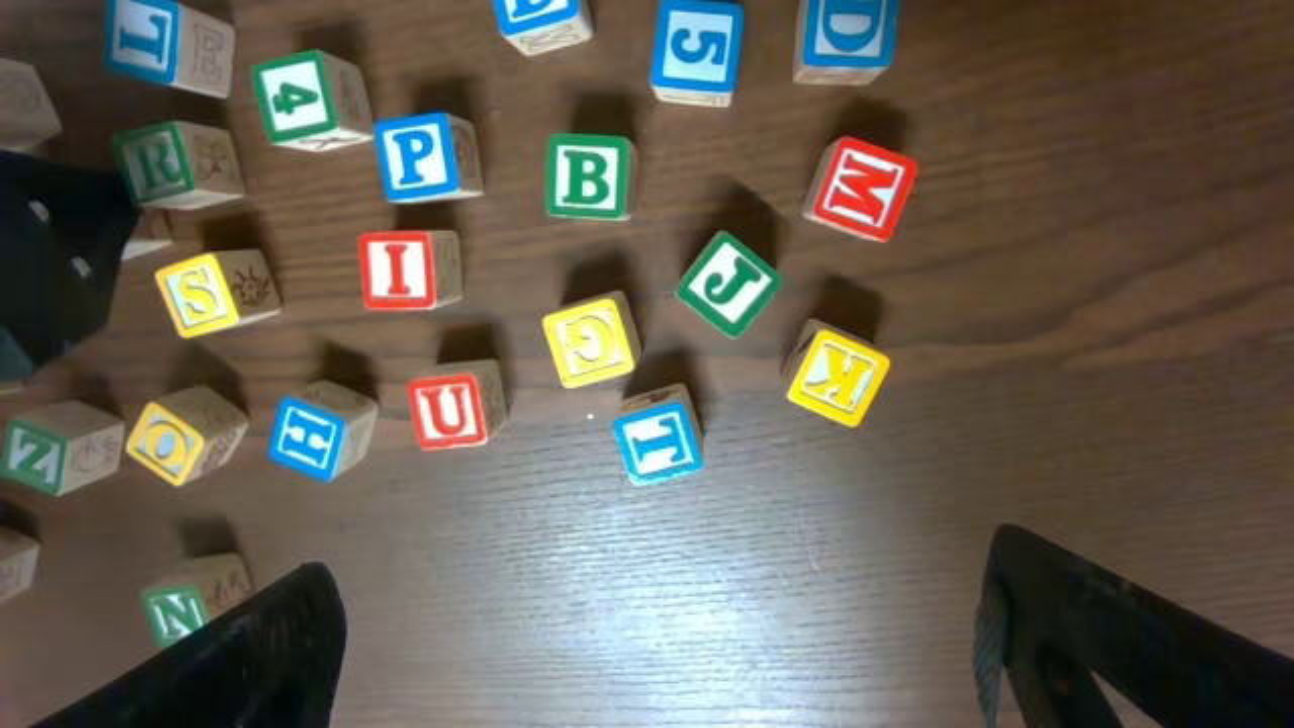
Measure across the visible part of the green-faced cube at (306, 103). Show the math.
Physical span ≈ 4.1 cm
Edges: (261, 115), (365, 89)
Apparent span = √((365 − 261)² + (115 − 89)²) = 107 px
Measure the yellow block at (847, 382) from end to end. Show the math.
Physical span ≈ 3.1 cm
Edges: (802, 360), (874, 396)
Apparent span = √((874 − 802)² + (396 − 360)²) = 80 px
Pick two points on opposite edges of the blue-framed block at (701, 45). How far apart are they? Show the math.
Physical span ≈ 3.1 cm
Edges: (655, 41), (741, 50)
Apparent span = √((741 − 655)² + (50 − 41)²) = 86 px
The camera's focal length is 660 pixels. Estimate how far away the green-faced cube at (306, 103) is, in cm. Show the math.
Distance = focal length × physical span / apparent span = 660 × 4.1 / 107 = 25.3 cm
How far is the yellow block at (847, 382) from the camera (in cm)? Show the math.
Distance = focal length × physical span / apparent span = 660 × 3.1 / 80 = 25.6 cm
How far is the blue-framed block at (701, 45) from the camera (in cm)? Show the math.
Distance = focal length × physical span / apparent span = 660 × 3.1 / 86 = 23.8 cm
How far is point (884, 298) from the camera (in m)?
0.272
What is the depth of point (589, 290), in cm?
28.4
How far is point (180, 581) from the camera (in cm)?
30.9
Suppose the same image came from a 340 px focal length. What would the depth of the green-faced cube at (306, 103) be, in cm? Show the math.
Distance = focal length × physical span / apparent span = 340 × 4.1 / 107 = 13.0 cm
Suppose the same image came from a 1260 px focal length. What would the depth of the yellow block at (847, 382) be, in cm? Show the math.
Distance = focal length × physical span / apparent span = 1260 × 3.1 / 80 = 48.8 cm
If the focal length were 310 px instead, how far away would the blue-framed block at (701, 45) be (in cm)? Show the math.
Distance = focal length × physical span / apparent span = 310 × 3.1 / 86 = 11.2 cm
